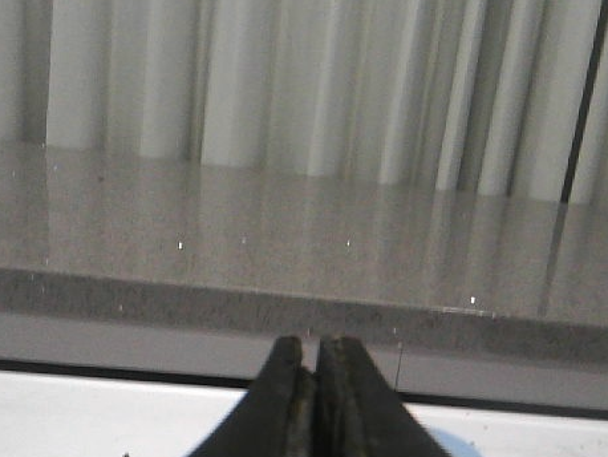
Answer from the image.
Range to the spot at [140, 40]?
112.5 centimeters
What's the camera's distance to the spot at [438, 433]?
41.4 centimeters
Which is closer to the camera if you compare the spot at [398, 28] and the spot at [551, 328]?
the spot at [551, 328]
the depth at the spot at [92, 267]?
59.3 centimeters
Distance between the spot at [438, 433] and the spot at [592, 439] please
24.1 centimeters
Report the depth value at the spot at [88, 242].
65.9 centimeters
